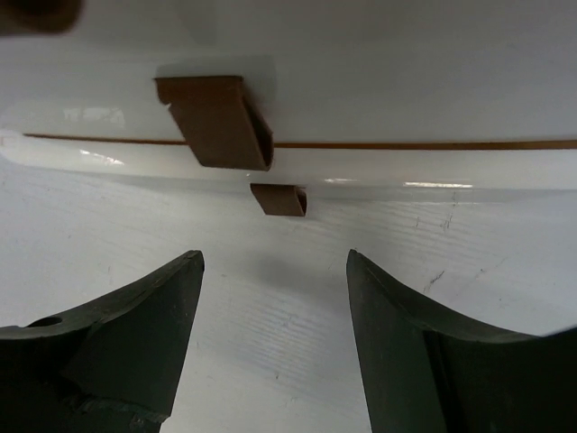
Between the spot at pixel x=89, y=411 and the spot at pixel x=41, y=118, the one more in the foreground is the spot at pixel x=89, y=411.
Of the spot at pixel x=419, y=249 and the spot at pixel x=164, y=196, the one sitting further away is the spot at pixel x=164, y=196.
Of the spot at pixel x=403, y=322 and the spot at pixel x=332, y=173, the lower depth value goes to the spot at pixel x=403, y=322.
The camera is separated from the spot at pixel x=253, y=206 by 8.4 in.
